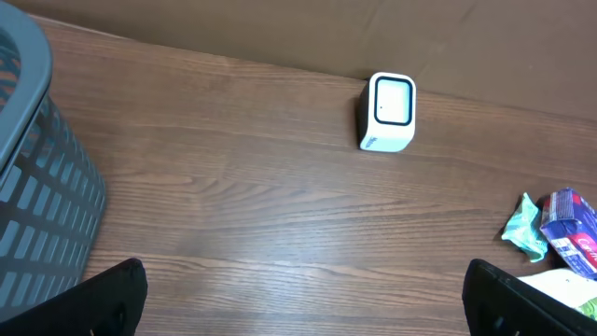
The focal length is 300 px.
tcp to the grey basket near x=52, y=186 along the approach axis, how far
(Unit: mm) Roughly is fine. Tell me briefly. Still 177 mm.
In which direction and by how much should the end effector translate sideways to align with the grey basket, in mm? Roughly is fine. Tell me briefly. Close to 235 mm to the left.
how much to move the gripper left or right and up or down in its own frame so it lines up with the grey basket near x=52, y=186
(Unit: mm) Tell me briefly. You'd move 235 mm to the left and 68 mm down.
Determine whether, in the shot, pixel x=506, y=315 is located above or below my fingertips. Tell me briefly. Pixel x=506, y=315 appears below the fingertips in the shot.
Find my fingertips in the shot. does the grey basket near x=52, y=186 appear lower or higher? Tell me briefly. In the shot, the grey basket near x=52, y=186 appears higher than the fingertips.
